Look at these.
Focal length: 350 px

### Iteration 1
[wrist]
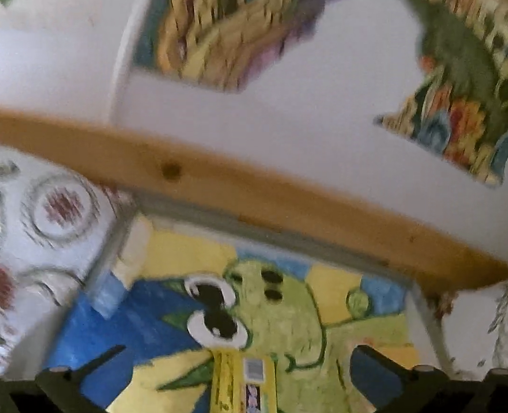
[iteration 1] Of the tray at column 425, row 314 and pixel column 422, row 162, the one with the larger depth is pixel column 422, row 162.
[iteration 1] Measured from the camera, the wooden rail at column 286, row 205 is three hundred sixty-nine millimetres away.

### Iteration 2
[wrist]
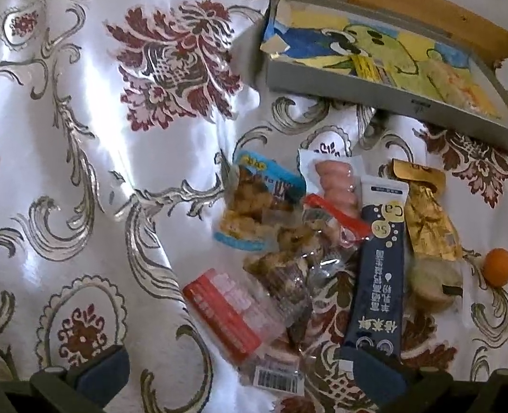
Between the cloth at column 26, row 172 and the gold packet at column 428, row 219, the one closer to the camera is the cloth.
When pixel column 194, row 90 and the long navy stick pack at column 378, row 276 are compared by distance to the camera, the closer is the long navy stick pack at column 378, row 276.
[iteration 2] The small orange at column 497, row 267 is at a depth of two hundred seventy millimetres.

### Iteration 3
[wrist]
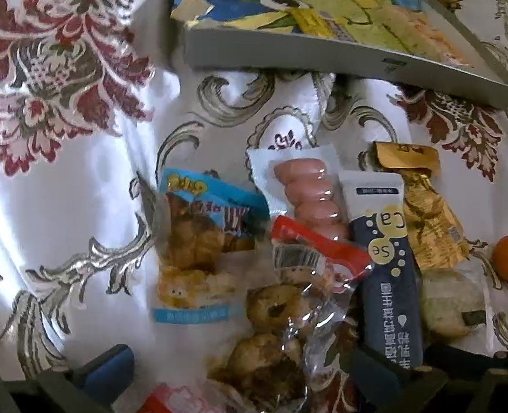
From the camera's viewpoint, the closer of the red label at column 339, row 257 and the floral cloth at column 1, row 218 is the floral cloth.

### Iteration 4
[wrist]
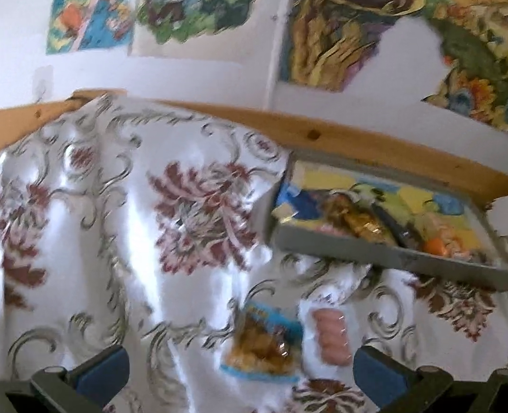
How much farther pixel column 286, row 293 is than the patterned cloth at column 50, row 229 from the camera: seventy-five millimetres.

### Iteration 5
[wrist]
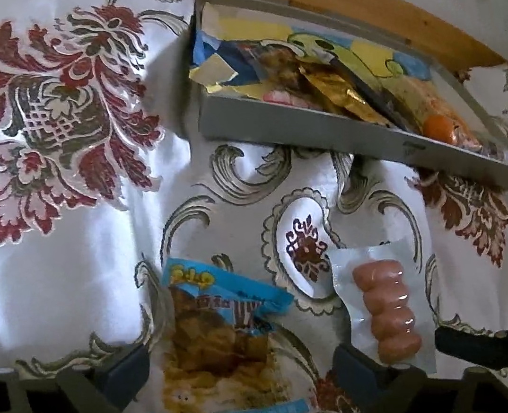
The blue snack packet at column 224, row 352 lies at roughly one hundred sixty millimetres from the camera.
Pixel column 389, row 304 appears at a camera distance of one hundred eighty-nine millimetres.
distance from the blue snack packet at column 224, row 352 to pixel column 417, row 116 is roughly three hundred fifteen millimetres

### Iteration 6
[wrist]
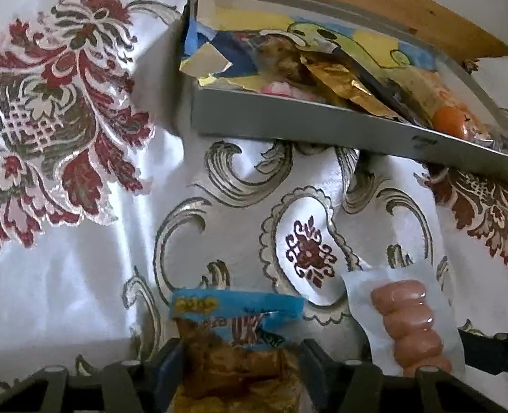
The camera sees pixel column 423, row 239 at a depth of two hundred seventeen millimetres.
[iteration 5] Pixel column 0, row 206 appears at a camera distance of one hundred forty-one millimetres.
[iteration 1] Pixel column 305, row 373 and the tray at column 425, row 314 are one hundred eighty-two millimetres apart.
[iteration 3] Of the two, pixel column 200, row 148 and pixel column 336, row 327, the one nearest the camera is pixel column 336, row 327.
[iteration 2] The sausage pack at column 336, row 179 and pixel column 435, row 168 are one hundred twenty-nine millimetres apart.
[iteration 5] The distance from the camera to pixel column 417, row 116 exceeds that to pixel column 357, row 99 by eighty-four millimetres.
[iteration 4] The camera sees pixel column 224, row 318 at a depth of three hundred thirty-one millimetres.
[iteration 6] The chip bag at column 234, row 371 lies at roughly one hundred forty-one millimetres from the camera.
